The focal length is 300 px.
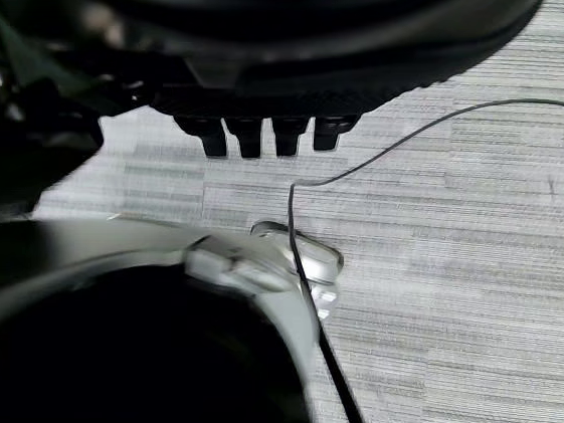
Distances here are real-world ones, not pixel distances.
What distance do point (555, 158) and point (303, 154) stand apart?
454 mm

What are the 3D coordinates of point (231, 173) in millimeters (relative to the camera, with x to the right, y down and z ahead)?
(-105, -80, 623)

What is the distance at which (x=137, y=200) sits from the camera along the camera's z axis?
646 millimetres

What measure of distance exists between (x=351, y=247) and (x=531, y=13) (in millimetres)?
565

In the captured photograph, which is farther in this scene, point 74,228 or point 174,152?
point 174,152

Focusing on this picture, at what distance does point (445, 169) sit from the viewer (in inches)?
23.10

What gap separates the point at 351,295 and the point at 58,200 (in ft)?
2.222

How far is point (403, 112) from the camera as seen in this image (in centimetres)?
59.1

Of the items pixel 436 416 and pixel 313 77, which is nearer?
pixel 313 77

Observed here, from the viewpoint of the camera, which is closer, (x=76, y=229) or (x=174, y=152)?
(x=76, y=229)

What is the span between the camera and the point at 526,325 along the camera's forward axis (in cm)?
58.4

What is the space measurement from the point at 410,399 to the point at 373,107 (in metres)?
0.706

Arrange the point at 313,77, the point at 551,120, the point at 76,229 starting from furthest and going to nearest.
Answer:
the point at 551,120
the point at 76,229
the point at 313,77

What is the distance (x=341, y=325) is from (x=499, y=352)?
0.292m

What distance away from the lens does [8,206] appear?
141 millimetres

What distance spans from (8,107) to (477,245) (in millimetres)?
675

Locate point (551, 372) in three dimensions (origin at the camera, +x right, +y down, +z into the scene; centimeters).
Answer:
(50.2, 30.1, 58.3)

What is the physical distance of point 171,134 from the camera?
63.4cm

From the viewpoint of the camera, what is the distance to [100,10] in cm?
4.1

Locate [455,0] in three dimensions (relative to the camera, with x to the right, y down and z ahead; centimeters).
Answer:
(2.3, -2.8, 4.1)

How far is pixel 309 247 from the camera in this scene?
1.977ft

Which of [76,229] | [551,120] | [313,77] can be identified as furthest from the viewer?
[551,120]

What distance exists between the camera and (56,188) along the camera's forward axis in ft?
2.186
